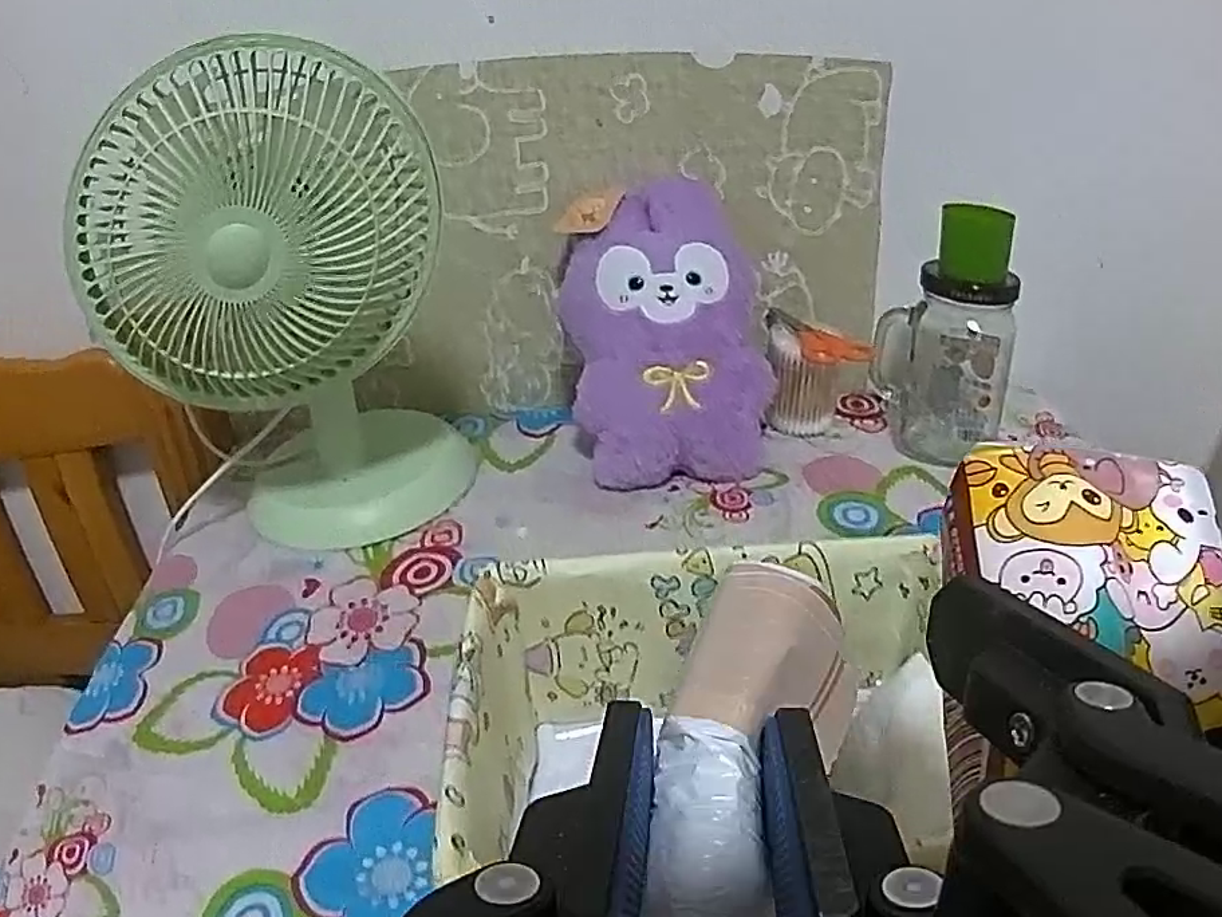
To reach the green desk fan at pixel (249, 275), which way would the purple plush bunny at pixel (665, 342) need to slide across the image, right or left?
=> left
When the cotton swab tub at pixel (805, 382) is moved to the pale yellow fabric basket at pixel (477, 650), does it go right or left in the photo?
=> left
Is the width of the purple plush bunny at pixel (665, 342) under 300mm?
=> yes
